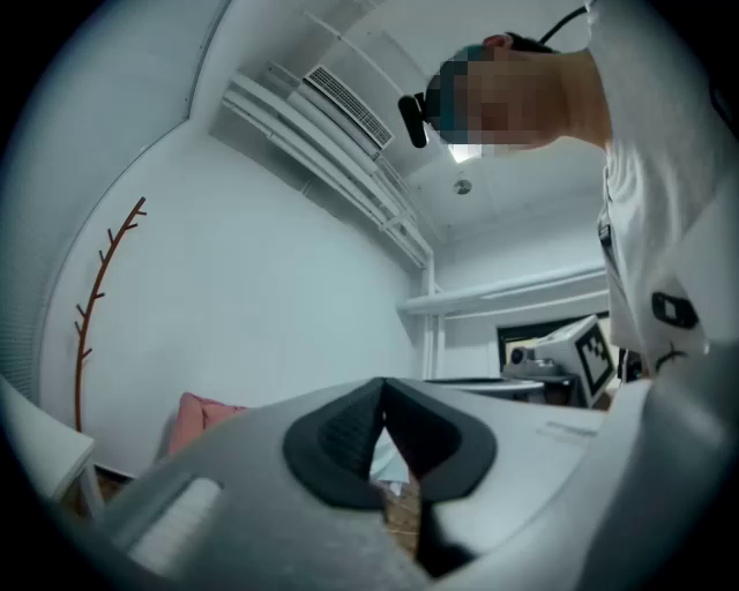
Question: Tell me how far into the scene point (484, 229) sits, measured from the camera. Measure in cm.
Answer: 227.4 cm or so.

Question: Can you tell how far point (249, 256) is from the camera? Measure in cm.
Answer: It's roughly 114.6 cm from the lens.

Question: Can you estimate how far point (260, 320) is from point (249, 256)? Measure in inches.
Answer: Best guess: 19.4 in.

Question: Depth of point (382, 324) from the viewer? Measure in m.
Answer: Roughly 2.150 m from the viewpoint.

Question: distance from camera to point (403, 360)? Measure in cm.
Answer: Around 236.0 cm.

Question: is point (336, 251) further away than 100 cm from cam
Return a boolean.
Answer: True

